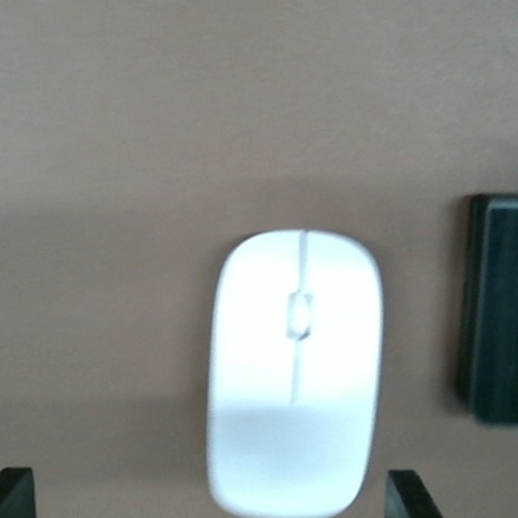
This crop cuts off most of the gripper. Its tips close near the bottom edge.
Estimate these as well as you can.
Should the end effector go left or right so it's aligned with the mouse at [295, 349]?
right
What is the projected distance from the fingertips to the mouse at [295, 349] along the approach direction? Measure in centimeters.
~3.6 cm
